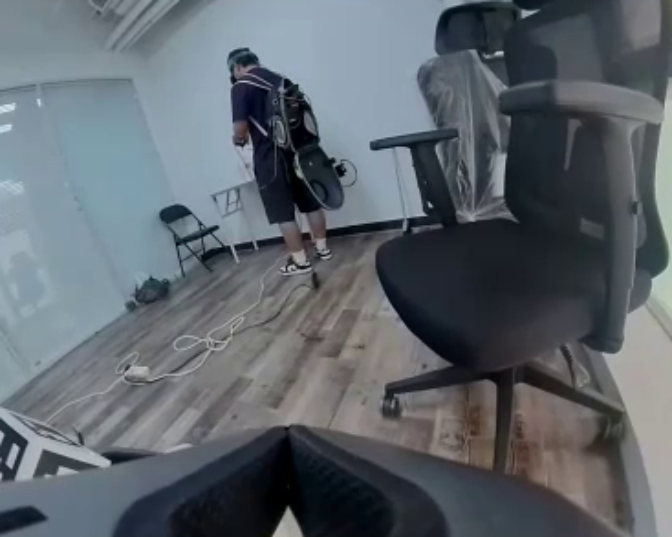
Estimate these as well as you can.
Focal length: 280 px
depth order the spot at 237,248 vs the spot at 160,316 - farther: The spot at 237,248
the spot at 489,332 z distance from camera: 0.4 meters
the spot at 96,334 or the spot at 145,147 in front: The spot at 96,334
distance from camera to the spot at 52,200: 1.6 meters
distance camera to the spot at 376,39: 1.8 meters
